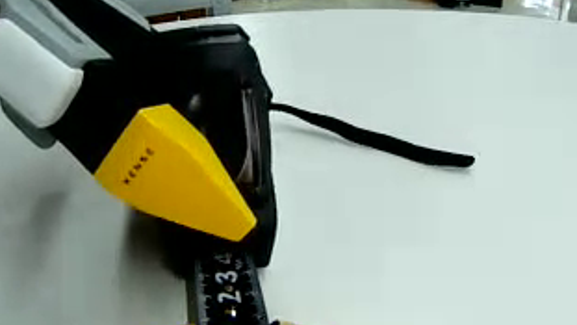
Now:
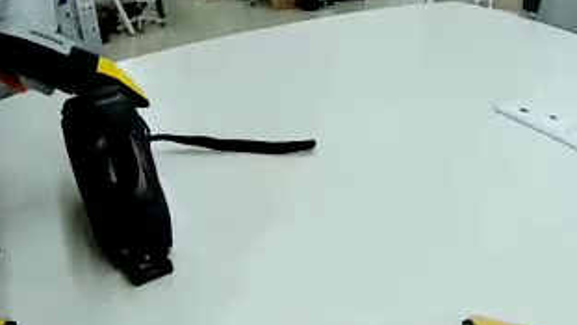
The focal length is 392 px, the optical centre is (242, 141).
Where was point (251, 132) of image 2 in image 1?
[393, 126]
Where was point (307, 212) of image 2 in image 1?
[452, 255]
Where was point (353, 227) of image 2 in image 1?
[506, 291]
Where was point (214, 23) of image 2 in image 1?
[348, 1]
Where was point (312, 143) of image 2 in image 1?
[468, 160]
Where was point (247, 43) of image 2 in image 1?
[392, 22]
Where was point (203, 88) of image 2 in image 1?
[339, 60]
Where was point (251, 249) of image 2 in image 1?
[372, 294]
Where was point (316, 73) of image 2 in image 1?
[469, 71]
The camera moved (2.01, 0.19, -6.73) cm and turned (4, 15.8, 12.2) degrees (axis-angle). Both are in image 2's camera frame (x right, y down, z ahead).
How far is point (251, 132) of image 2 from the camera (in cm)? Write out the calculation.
Match in image 1: (393, 126)
Lens distortion: too large to triangulate
Depth ≈ 33.6 cm
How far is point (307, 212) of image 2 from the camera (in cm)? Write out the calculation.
Match in image 1: (452, 255)
Lens distortion: too large to triangulate
Depth ≈ 23.9 cm
